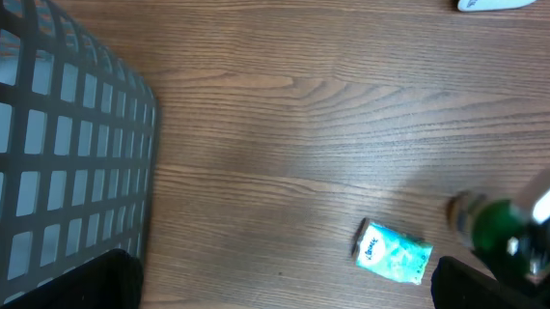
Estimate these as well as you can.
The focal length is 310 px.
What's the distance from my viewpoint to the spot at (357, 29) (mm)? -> About 382 mm
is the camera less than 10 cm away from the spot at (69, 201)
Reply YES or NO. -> NO
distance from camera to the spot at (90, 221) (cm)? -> About 25.2 cm
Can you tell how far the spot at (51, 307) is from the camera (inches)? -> About 2.6 in
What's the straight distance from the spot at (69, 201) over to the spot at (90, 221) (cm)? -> About 3.2 cm
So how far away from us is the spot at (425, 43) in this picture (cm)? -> About 37.2 cm
